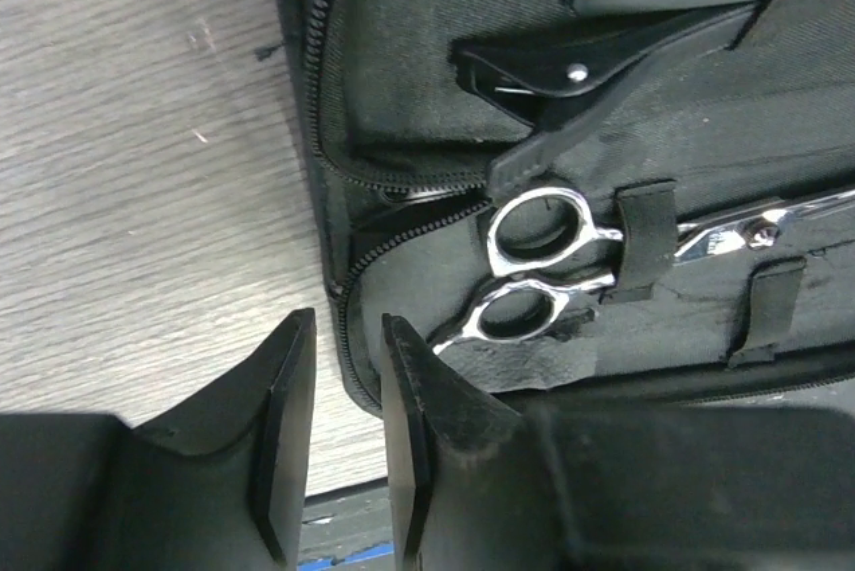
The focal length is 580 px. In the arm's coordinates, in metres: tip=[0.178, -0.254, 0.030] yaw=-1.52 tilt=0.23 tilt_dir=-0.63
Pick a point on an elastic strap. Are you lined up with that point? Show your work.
Elastic strap: at (776, 278)
Going straight down, the gripper lands at: (338, 298)
Gap right in the picture ≈ 0.131 m
Gap up in the picture ≈ -0.006 m, ignoring height (the point only appears above the landing spot because of the viewpoint)
Picture right, in the arm's axes = (cos(yaw), sin(yaw)) = (cos(-1.52), sin(-1.52)) = (0.051, -0.999)
Picture up, in the arm's axes = (-sin(yaw), cos(yaw)) = (0.999, 0.051)
Move = gap right × picture right + gap up × picture up = 0.131 × (0.051, -0.999) + (-0.006) × (0.999, 0.051) = (0.001, -0.131) m
New position = tip + move = (0.178, -0.254) + (0.001, -0.131) = (0.179, -0.385) m
Distance to move = √(0.001² + (-0.131)²) = 0.131 m
Lined up (within 0.02 m)? 0.131 ≥ 0.02, so no
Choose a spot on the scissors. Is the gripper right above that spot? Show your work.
Scissors: at (748, 227)
Going straight down, the gripper lands at: (338, 298)
Gap right in the picture ≈ 0.112 m
Gap up in the picture ≈ 0.015 m
Picture right, in the arm's axes = (cos(yaw), sin(yaw)) = (cos(-1.52), sin(-1.52)) = (0.051, -0.999)
Picture up, in the arm's axes = (-sin(yaw), cos(yaw)) = (0.999, 0.051)
Move = gap right × picture right + gap up × picture up = 0.112 × (0.051, -0.999) + 0.015 × (0.999, 0.051) = (0.021, -0.111) m
New position = tip + move = (0.178, -0.254) + (0.021, -0.111) = (0.199, -0.365) m
Distance to move = √(0.021² + (-0.111)²) = 0.113 m
Lined up (within 0.02 m)? 0.113 ≥ 0.02, so no
